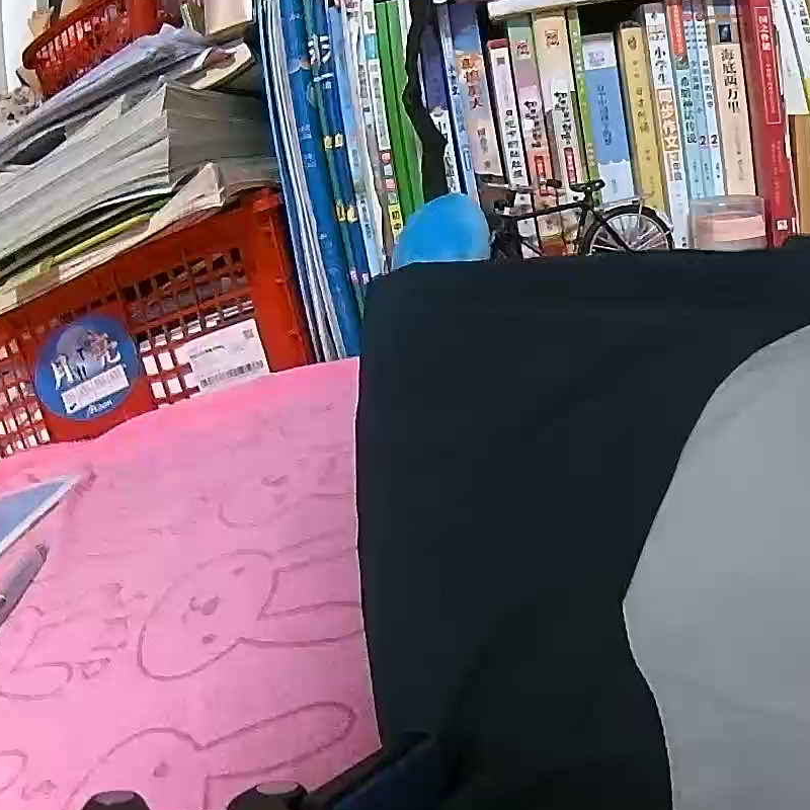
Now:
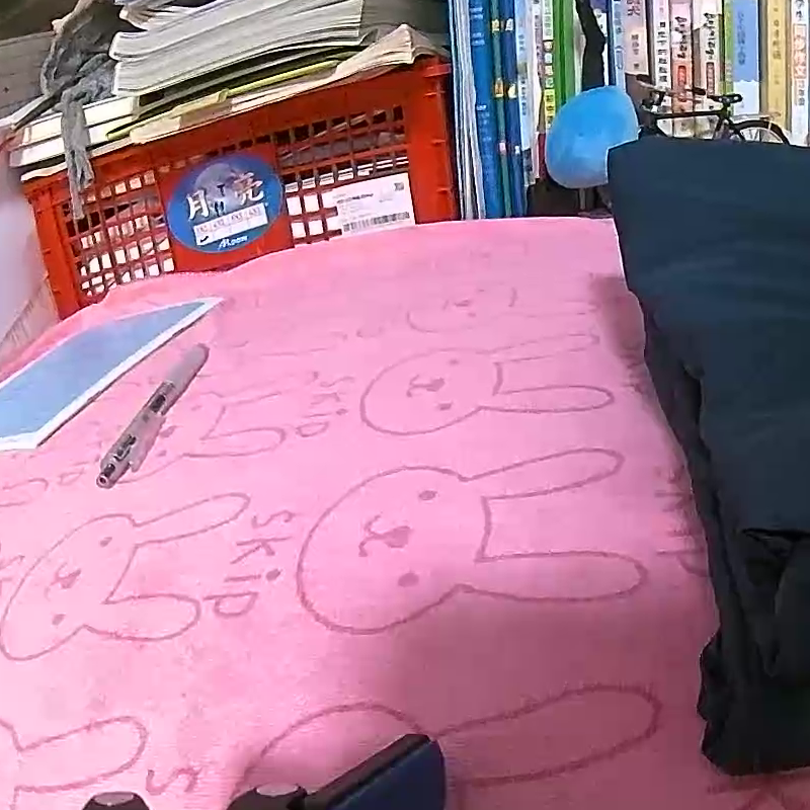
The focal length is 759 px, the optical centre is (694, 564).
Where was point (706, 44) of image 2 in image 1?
[561, 127]
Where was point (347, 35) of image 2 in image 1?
[159, 183]
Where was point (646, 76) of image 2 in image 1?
[498, 174]
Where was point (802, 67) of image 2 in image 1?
[673, 137]
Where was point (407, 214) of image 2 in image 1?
[261, 363]
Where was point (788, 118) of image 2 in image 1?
[664, 198]
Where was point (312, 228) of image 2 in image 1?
[171, 387]
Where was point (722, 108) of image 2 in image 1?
[585, 198]
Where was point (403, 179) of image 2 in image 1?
[251, 326]
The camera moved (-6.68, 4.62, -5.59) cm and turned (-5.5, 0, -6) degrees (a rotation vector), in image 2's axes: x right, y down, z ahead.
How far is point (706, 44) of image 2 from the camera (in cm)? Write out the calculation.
Match in image 1: (561, 127)
Lens distortion: too large to triangulate
Depth ≈ 48.3 cm
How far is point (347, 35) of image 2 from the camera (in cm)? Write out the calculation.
Match in image 1: (159, 183)
Lens distortion: too large to triangulate
Depth ≈ 34.2 cm
